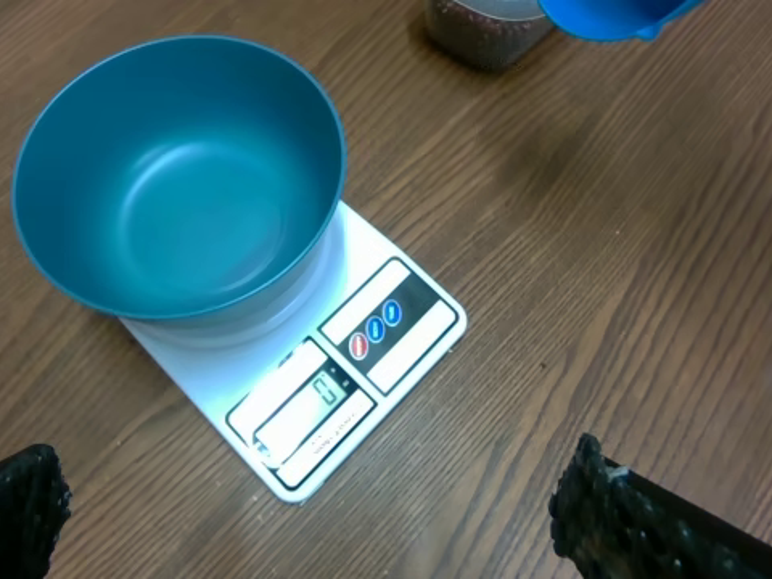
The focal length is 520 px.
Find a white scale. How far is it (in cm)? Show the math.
Location: (295, 369)
Opposite edges: (206, 417), (396, 246)
Apparent size = sqrt((396 - 206)^2 + (417 - 246)^2) = 256 px
Actual size: about 15.1 cm
Distance from the camera = focal length * actual size / apparent size = 520 * 15.1 / 256 = 30.7 cm
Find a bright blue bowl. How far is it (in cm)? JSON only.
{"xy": [180, 171], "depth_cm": 33.0}
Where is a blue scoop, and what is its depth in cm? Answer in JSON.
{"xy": [592, 24], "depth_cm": 24.8}
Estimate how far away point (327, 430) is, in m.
0.289
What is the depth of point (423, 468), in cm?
29.3
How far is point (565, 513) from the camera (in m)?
0.097
